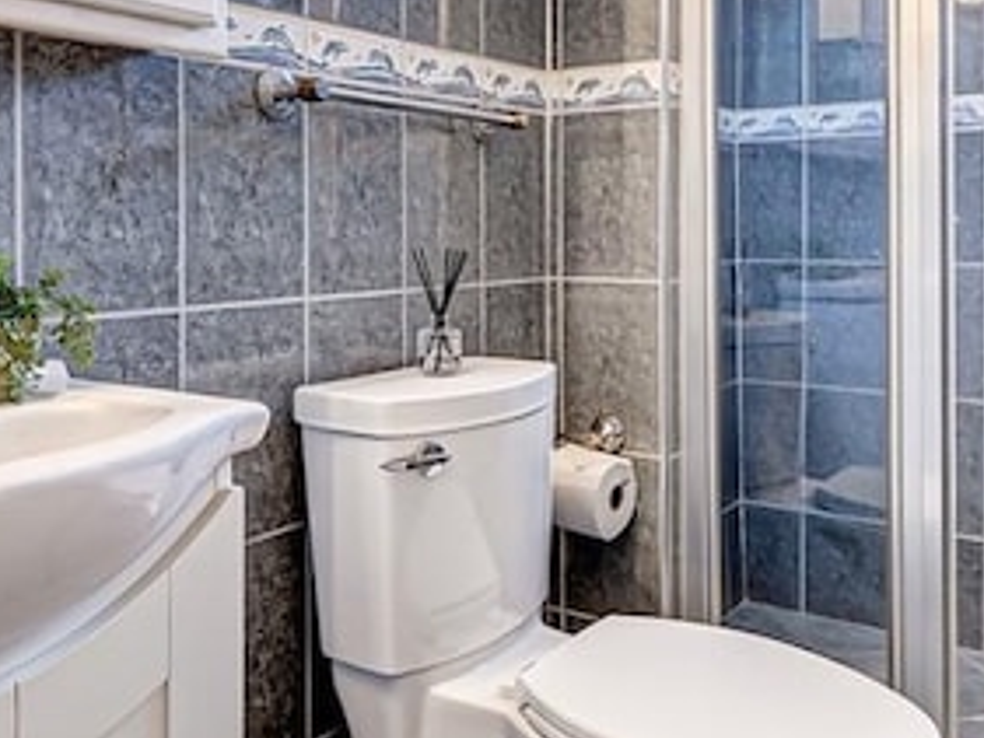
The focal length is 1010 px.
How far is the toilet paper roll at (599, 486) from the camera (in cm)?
167.5
